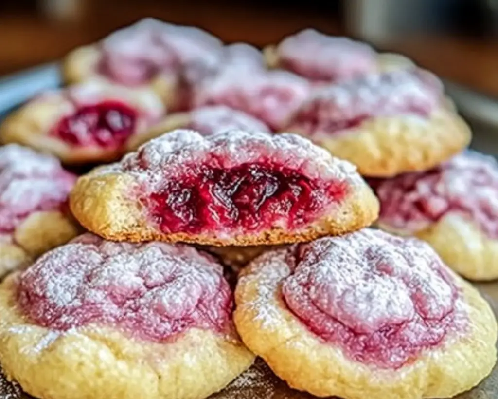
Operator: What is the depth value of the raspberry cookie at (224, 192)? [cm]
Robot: 36.6 centimeters
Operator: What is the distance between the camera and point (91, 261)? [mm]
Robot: 364 millimeters
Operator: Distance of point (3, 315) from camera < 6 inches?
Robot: no
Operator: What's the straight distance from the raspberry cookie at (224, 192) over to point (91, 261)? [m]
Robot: 0.036 meters
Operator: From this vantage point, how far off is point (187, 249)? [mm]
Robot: 373 millimeters
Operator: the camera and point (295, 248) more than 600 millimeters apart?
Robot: no
